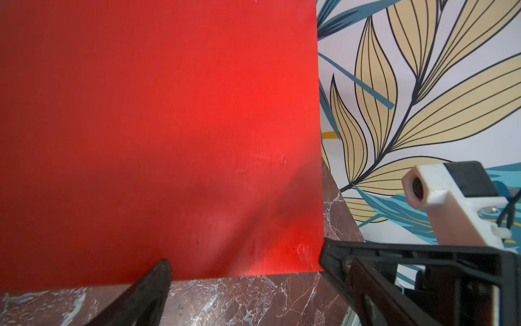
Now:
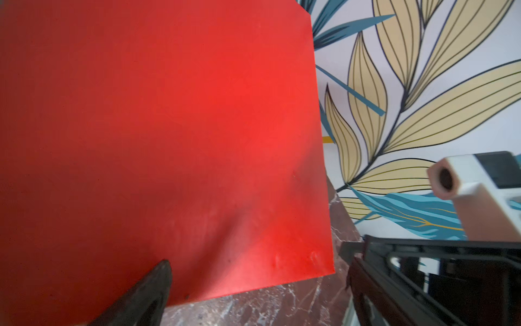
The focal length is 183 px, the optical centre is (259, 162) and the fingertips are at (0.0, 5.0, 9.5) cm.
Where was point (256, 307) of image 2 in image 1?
[243, 303]
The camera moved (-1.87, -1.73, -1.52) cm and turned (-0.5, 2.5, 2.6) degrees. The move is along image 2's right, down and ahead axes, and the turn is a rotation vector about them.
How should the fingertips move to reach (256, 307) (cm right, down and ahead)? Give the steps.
Match in image 1: (243, 303)
Lens distortion: small
Corrected for the turn = (243, 303) rotated by (0.5, -2.5, -2.6) degrees = (241, 302)
Shift in x = 241 - 256 = -15 px
Pixels from centre = 241 - 259 = -18 px
Depth = (focal length × move right - pixels from centre × move ahead) / shift = (183 × (-1.87) - (-18) × (-1.52)) / (-15) = (-342.21 - 27.36) / (-15) = -369.57 / (-15) = 24.6 cm
Right of the camera ≈ -0.4 cm
Down from the camera ≈ 18.3 cm
From the fingertips = (right, down, depth) - fingertips = (-0.4, 18.3, 24.6) - (0.0, 5.0, 9.5) = (-0.4, 13.3, 15.1) cm
If I closed now, would that point be between the fingertips? no
